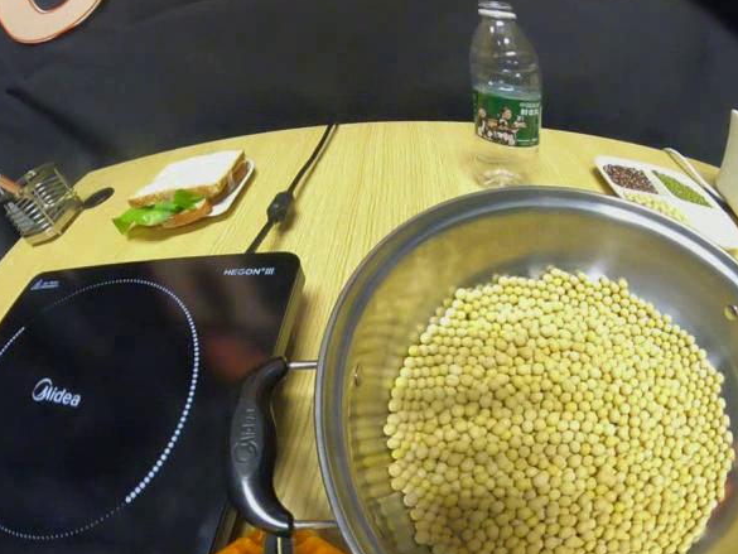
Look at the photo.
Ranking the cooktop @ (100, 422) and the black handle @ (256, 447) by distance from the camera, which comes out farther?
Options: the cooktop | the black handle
the cooktop
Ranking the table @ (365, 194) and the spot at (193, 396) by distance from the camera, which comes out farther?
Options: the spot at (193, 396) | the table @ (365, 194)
the table @ (365, 194)
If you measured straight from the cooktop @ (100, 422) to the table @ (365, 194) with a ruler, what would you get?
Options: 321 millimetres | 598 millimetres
321 millimetres
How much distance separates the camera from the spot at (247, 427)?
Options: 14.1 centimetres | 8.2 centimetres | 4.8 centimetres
14.1 centimetres
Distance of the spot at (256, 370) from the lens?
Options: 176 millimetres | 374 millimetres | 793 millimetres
176 millimetres
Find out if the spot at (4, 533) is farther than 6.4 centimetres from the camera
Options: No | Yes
Yes
